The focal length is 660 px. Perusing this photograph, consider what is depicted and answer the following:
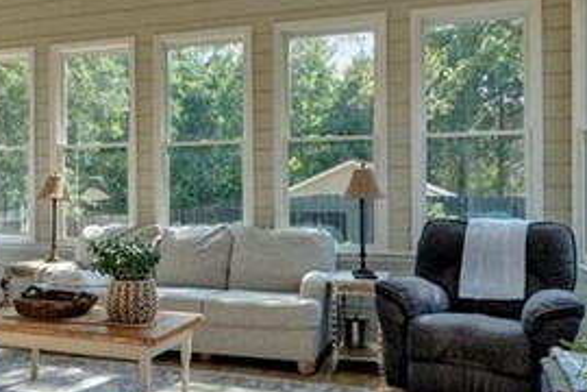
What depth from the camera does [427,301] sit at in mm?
4070

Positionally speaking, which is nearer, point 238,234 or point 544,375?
point 544,375

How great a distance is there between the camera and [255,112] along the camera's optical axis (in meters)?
5.46

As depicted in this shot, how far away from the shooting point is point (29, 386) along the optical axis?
391 centimetres

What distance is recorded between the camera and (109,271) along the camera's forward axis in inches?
139

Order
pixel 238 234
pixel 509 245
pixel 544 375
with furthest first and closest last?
1. pixel 238 234
2. pixel 509 245
3. pixel 544 375

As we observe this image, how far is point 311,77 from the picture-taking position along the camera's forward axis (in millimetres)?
5448

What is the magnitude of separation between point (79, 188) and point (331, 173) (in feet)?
8.09

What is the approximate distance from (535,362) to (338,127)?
96.0 inches

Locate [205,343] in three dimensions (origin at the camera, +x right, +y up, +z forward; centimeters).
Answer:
(-64, -103, 461)

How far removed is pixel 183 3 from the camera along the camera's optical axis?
18.3ft

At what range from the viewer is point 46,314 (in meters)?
3.58

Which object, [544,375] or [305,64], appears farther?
[305,64]

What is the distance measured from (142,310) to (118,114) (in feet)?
9.09

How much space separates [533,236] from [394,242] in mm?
1175

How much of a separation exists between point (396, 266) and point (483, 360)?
156 centimetres

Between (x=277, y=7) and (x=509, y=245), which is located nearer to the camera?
(x=509, y=245)

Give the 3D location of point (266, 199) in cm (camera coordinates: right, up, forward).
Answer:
(-25, -2, 544)

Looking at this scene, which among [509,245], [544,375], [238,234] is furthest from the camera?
[238,234]

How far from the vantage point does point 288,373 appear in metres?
4.50

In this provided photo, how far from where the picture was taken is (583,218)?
4.79m

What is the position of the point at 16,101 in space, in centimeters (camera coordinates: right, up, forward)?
(-270, 92, 611)

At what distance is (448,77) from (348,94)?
760 mm
